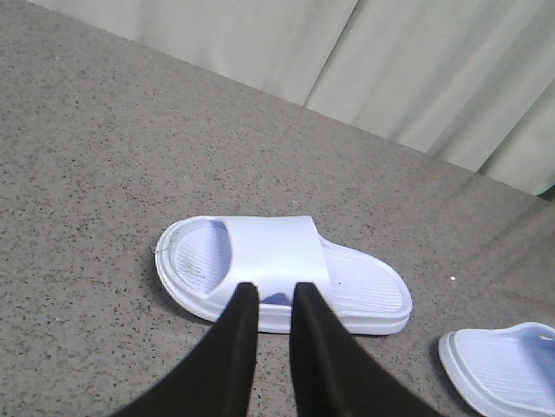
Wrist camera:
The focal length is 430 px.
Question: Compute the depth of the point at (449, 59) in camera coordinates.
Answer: 68 centimeters

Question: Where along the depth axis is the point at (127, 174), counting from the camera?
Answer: 38 centimeters

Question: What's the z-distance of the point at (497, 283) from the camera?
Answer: 55 centimeters

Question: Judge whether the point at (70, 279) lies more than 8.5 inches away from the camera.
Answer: Yes

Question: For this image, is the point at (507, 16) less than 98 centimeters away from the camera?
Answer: Yes

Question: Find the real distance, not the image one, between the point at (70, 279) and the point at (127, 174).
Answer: 12 centimeters

